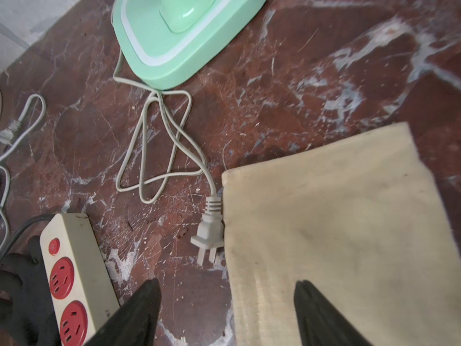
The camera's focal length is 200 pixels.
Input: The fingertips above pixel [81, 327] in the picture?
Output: Yes.
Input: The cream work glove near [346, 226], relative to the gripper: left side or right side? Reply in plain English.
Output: Confirmed: right.
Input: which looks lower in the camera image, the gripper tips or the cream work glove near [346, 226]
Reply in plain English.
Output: The gripper tips are lower in the camera image.
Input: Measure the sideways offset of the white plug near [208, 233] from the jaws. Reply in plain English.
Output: For the white plug near [208, 233]: 1.4 centimetres to the left.
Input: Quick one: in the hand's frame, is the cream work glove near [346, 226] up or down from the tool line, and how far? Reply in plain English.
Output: Target offset 0.4 centimetres up.
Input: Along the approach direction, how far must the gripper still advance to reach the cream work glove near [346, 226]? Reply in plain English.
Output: 3.8 centimetres or so.
